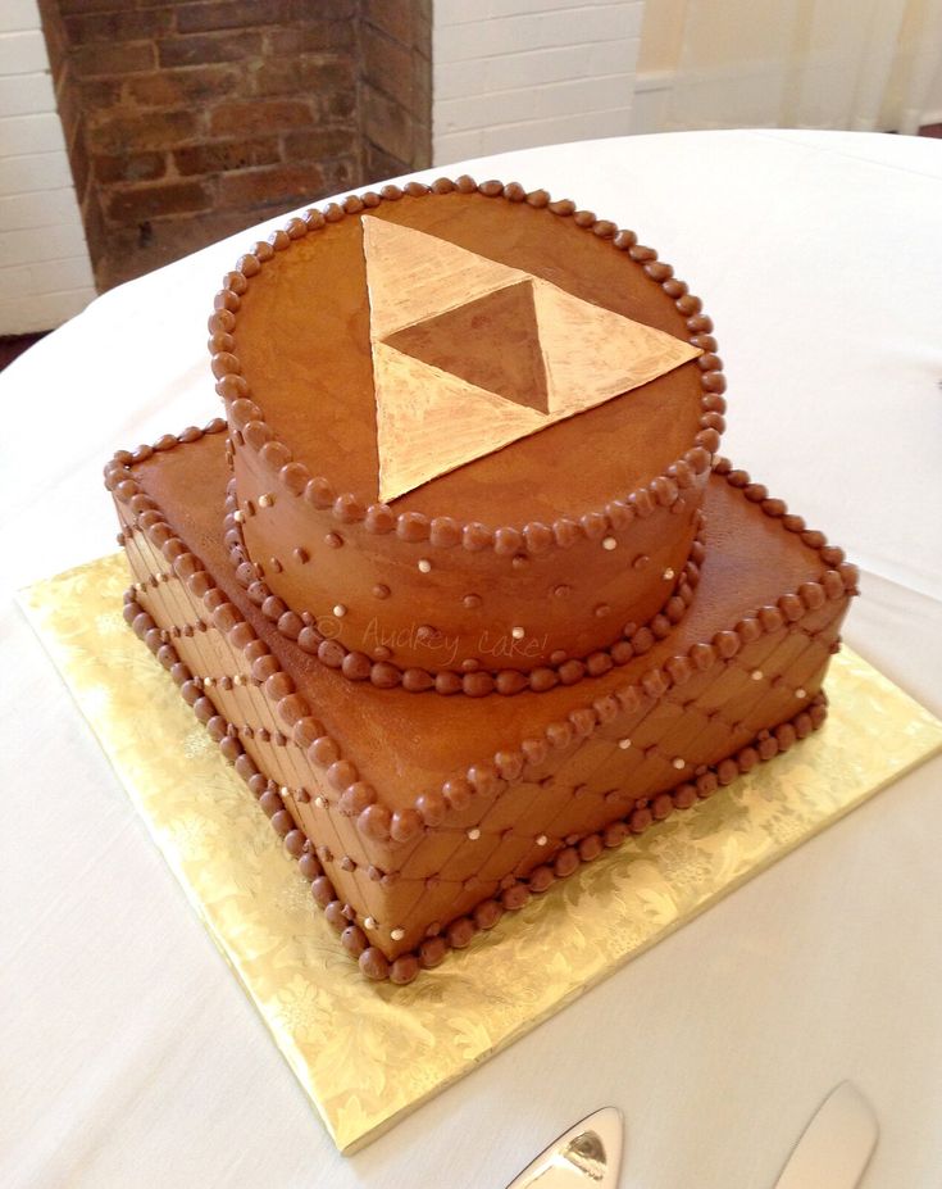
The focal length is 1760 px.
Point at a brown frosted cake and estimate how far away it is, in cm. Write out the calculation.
Position in the image: (472, 556)
Opposite edges: (401, 190), (523, 902)
Size in pixels = sqrt((523 - 401)^2 + (902 - 190)^2) = 722 px
Real size ≈ 31.9 cm
Distance from the camera = focal length * real size / size in pixels = 1760 * 31.9 / 722 = 77.8 cm
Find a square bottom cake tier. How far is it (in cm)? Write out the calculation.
Position in the image: (494, 757)
Opposite edges: (201, 716), (822, 716)
Size in pixels = 822 - 201 = 621 px
Real size ≈ 28.1 cm
Distance from the camera = focal length * real size / size in pixels = 1760 * 28.1 / 621 = 79.6 cm
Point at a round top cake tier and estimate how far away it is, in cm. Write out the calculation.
Position in the image: (464, 436)
Opposite edges: (299, 221), (629, 656)
Size in pixels = sqrt((629 - 299)^2 + (656 - 221)^2) = 546 px
Real size ≈ 23.8 cm
Distance from the camera = focal length * real size / size in pixels = 1760 * 23.8 / 546 = 76.7 cm
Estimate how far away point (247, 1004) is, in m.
0.752
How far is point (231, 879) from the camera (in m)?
0.798
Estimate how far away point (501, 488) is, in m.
0.737
